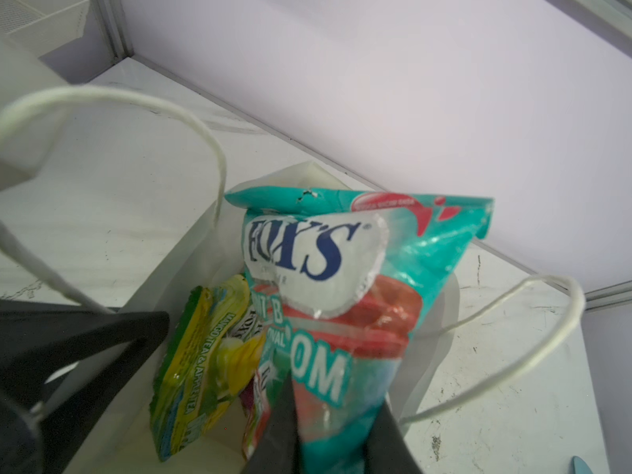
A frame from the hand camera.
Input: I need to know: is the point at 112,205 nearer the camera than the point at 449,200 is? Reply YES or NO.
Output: NO
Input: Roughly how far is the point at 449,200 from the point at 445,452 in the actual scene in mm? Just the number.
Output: 470
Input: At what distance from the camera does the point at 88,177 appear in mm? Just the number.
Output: 420
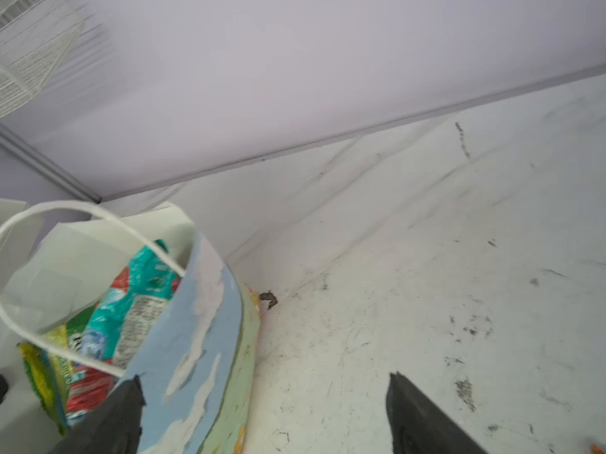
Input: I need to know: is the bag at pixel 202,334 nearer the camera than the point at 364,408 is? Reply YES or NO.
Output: YES
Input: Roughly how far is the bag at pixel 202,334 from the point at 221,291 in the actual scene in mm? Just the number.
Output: 42
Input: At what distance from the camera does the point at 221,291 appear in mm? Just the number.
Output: 253
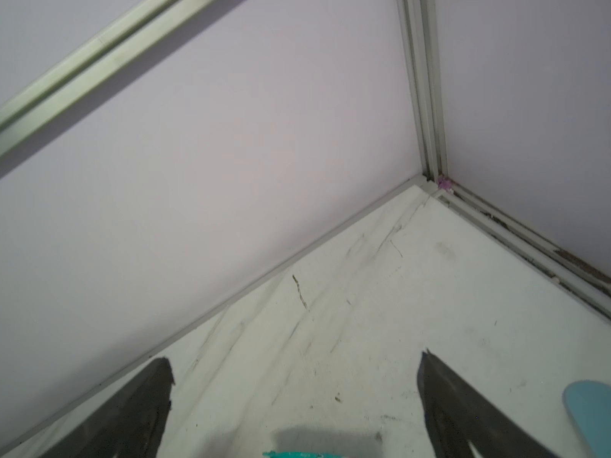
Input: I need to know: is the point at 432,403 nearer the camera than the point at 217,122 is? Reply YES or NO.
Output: YES
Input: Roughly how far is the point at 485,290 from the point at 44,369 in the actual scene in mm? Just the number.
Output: 752
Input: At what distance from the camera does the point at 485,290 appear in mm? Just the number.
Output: 340
